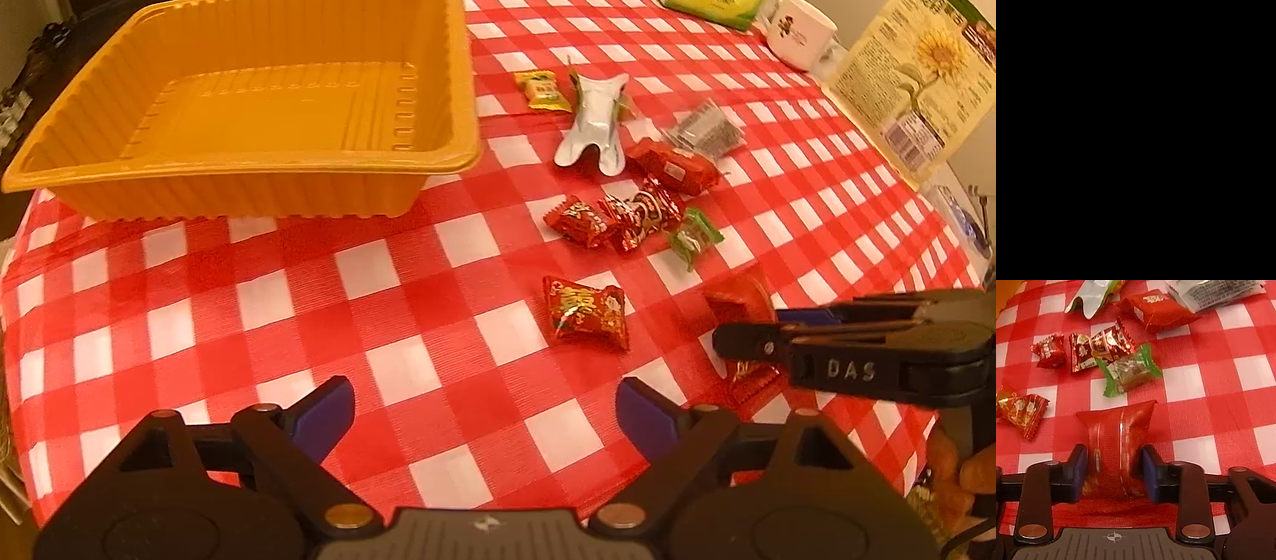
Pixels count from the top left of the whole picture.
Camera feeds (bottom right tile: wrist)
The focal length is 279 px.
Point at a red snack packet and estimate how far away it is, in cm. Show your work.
Position in the image: (1114, 436)
Endpoints: (1116, 408), (1123, 498)
Apparent size = √((1123 − 1116)² + (498 − 408)²) = 90 px
Physical size ≈ 4.5 cm
Distance = focal length × physical size / apparent size = 279 × 4.5 / 90 = 13.9 cm
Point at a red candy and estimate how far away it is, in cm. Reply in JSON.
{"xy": [1019, 410], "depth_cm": 19.4}
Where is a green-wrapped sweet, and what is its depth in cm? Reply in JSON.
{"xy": [1131, 370], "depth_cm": 19.2}
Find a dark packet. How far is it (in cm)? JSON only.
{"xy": [1217, 283], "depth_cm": 21.1}
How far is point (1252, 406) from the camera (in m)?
0.171
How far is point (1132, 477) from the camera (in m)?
0.123
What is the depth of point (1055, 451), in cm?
18.7
